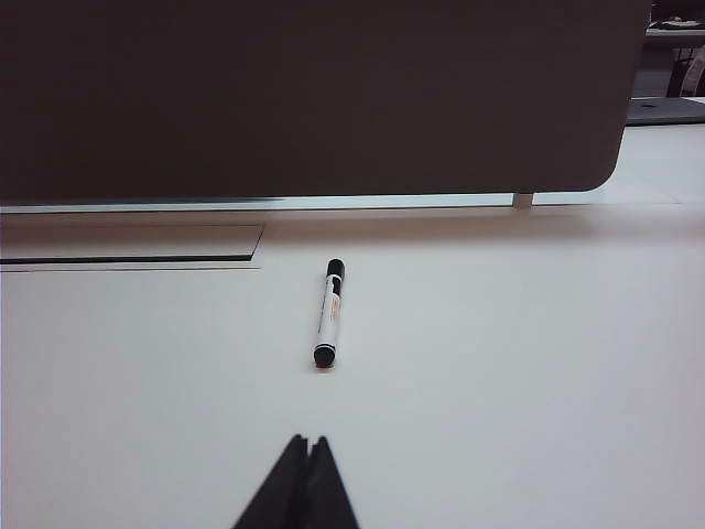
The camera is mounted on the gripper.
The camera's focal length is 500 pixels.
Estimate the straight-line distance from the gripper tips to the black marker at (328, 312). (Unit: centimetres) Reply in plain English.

31.2 cm in a straight line.

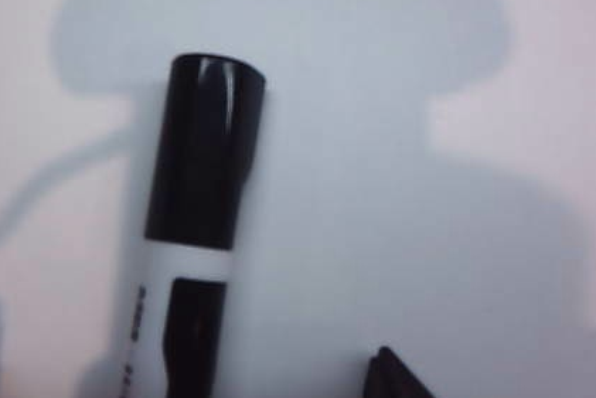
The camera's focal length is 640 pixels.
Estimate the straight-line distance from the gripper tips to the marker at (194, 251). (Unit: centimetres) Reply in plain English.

1.8 cm in a straight line.

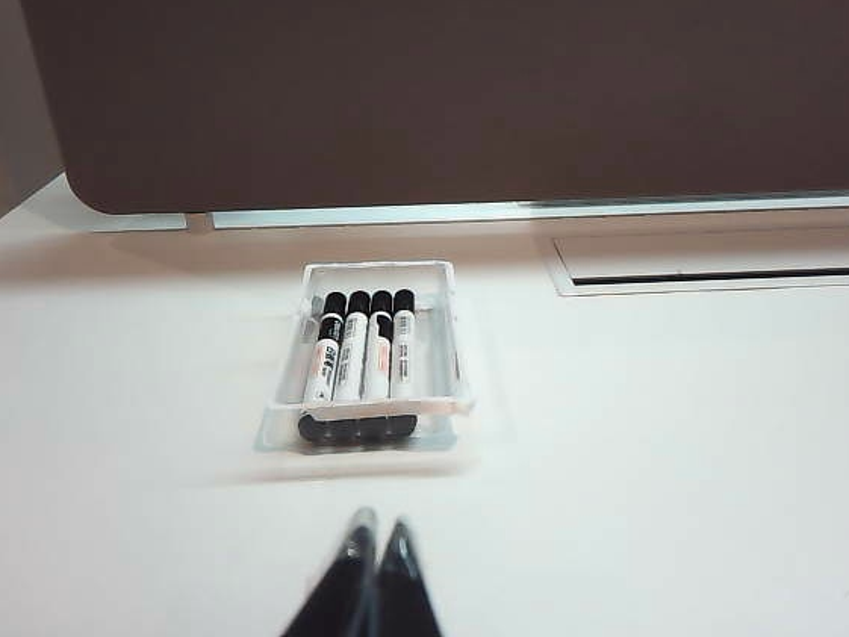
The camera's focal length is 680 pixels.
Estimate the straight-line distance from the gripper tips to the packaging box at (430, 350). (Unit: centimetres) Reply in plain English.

33.3 cm in a straight line.

